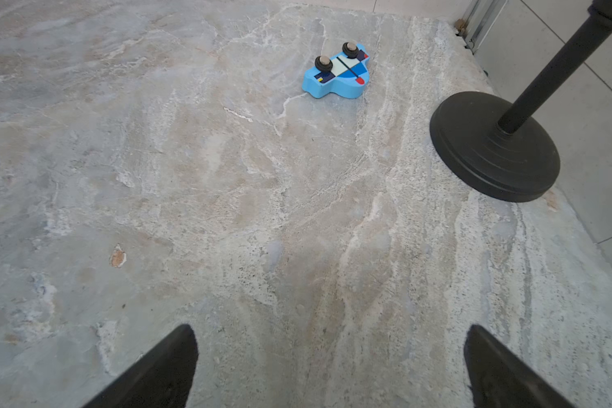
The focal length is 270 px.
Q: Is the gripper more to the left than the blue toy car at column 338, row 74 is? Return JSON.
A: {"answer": true}
